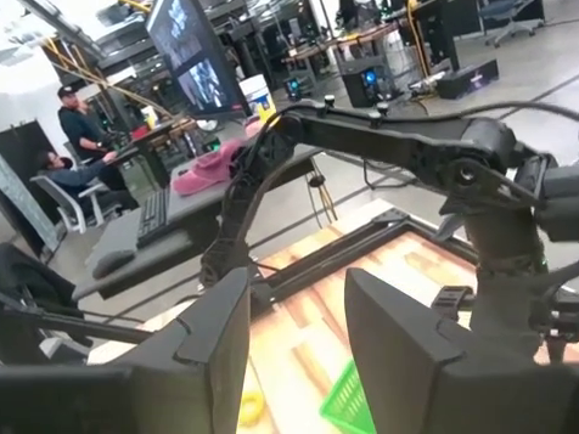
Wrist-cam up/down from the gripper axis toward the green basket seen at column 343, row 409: down
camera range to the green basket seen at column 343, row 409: 0.460 m
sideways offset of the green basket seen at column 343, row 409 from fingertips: right: 0.084 m
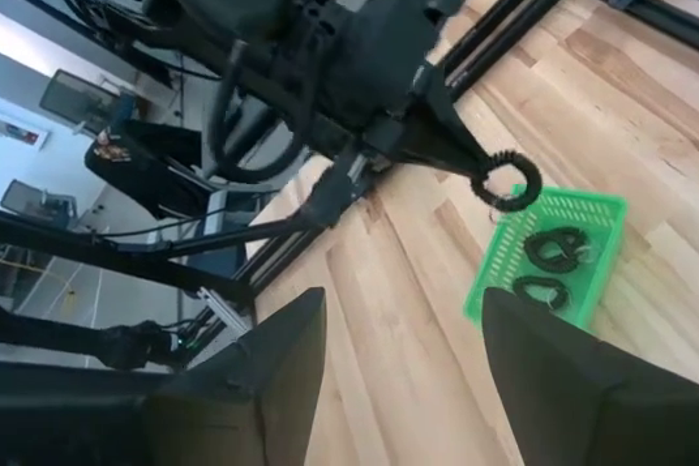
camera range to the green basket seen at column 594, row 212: 0.406 m
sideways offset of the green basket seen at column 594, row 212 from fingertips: right: 0.207 m
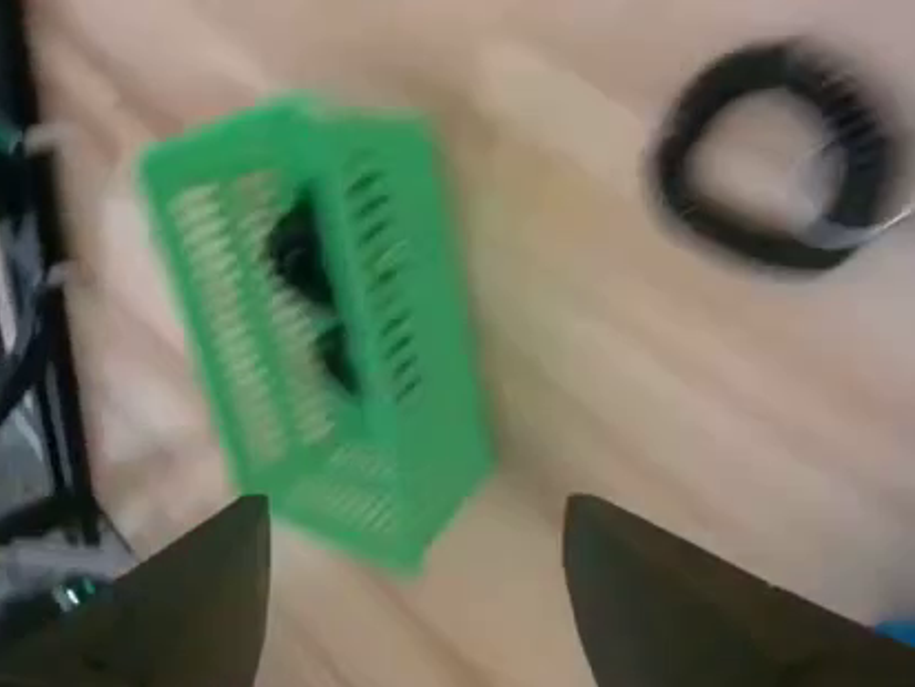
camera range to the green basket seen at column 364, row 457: 0.311 m
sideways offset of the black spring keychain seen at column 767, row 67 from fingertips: right: 0.076 m
